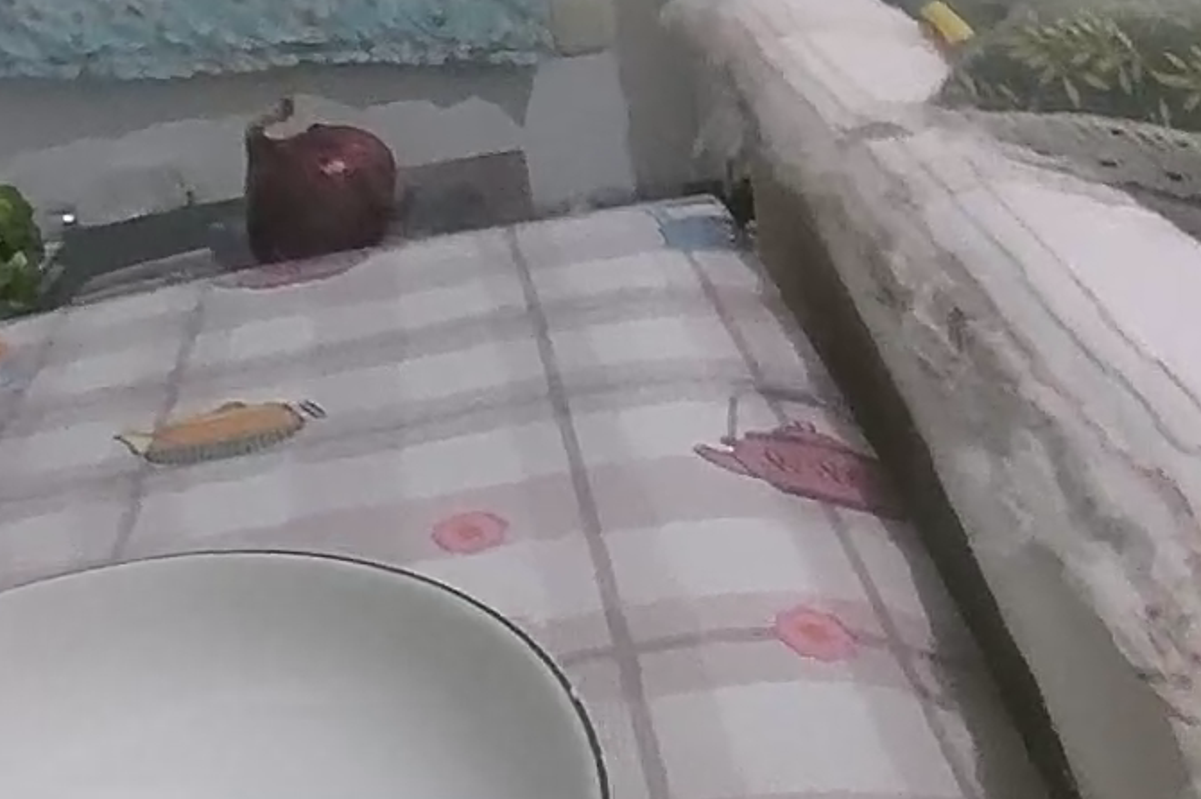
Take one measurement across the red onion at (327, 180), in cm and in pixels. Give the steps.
True span ~ 8.7 cm
Endpoints: (248, 180), (397, 180)
Span in pixels = 397 - 248 = 149 px
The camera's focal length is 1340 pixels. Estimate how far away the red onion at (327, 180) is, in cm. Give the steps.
Depth = focal length * true span / span in pixels = 1340 * 8.7 / 149 = 78.2 cm
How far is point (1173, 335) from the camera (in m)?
0.31
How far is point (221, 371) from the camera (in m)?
0.53
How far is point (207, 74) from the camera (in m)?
2.09
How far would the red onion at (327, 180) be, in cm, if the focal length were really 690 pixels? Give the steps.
Depth = focal length * true span / span in pixels = 690 * 8.7 / 149 = 40.3 cm
